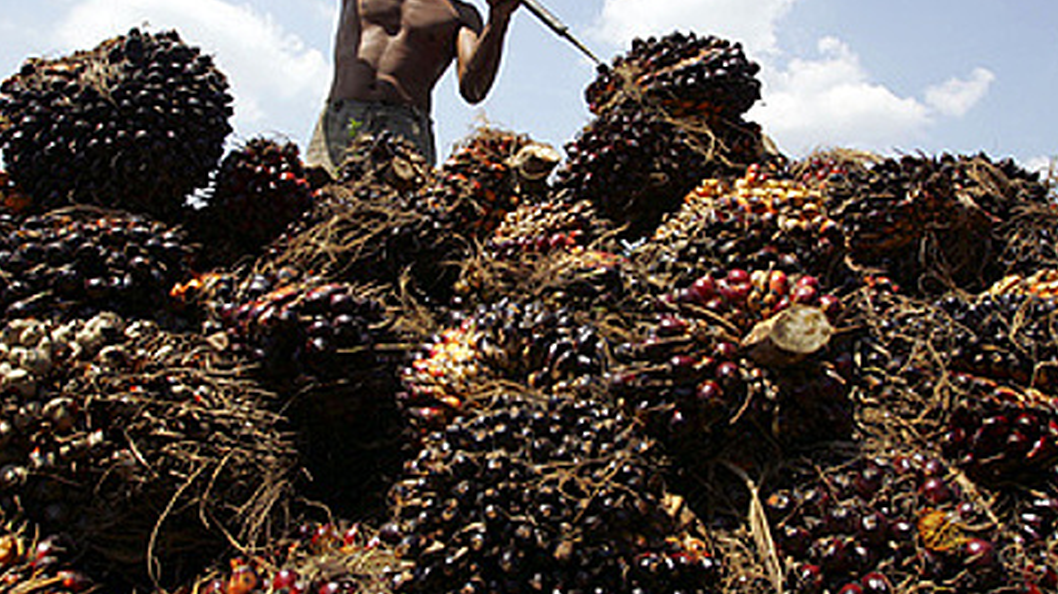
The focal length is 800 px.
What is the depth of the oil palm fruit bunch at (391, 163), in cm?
233.4
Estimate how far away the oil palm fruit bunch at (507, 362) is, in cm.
153.7
